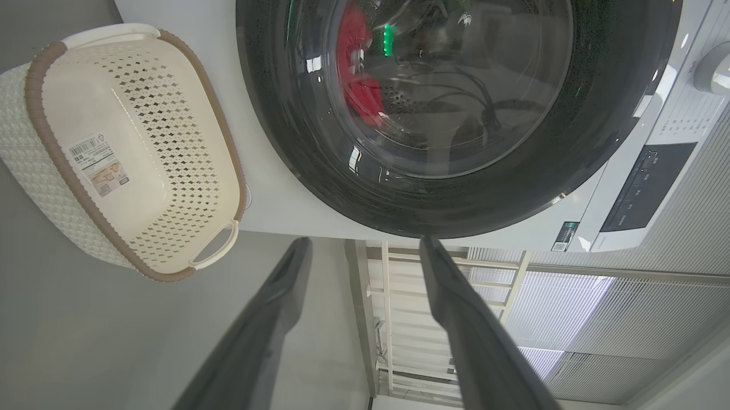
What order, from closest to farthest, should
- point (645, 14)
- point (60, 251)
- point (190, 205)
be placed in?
point (645, 14)
point (60, 251)
point (190, 205)

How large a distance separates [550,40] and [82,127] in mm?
607

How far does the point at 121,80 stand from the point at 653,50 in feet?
2.14

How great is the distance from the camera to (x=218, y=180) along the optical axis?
475mm

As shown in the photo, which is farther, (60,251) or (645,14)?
(60,251)

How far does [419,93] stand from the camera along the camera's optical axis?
0.42 m

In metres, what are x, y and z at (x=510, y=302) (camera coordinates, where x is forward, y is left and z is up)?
(1.634, -0.871, -0.614)

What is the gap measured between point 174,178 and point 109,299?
0.685 feet

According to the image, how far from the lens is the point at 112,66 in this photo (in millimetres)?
353

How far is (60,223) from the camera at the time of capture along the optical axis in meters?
0.28

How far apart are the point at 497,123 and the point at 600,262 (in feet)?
5.15

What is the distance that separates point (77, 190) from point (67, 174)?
0.02m

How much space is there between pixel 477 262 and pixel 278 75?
149.5 cm

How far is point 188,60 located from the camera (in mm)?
367

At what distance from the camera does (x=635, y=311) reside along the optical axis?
1560mm

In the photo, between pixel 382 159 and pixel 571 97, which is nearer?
pixel 571 97

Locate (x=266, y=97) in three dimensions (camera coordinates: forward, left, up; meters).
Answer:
(0.361, 0.130, 0.135)

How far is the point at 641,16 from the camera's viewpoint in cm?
25.2

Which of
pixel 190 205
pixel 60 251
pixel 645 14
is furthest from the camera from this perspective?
pixel 190 205

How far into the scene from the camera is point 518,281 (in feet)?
5.01

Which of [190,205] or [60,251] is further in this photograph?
[190,205]

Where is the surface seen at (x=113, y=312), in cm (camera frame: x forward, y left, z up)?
(40.0, 38.1, -17.0)

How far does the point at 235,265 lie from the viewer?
2.243ft
